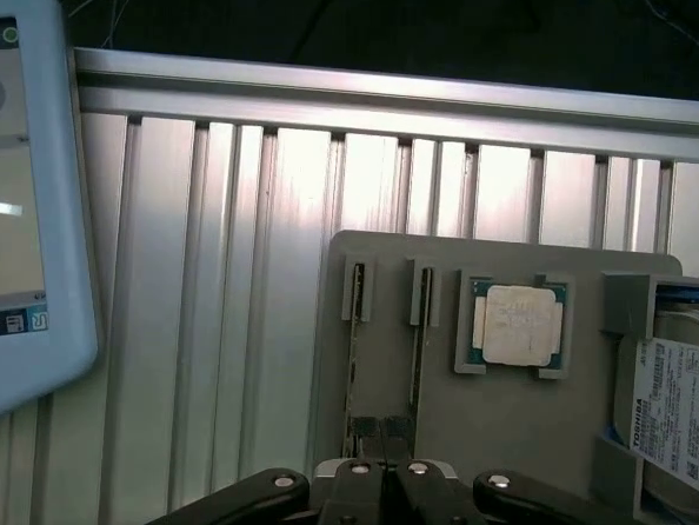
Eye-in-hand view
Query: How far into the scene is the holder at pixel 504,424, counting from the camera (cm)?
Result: 26.2 cm.
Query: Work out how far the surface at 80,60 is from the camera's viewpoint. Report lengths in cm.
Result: 26.9 cm.
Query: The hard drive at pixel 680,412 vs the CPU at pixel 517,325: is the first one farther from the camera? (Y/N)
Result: N.
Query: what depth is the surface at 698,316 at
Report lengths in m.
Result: 0.206 m.
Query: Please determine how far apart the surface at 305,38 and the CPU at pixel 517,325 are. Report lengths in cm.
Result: 102.4 cm.
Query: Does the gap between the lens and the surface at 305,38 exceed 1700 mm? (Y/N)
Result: N.
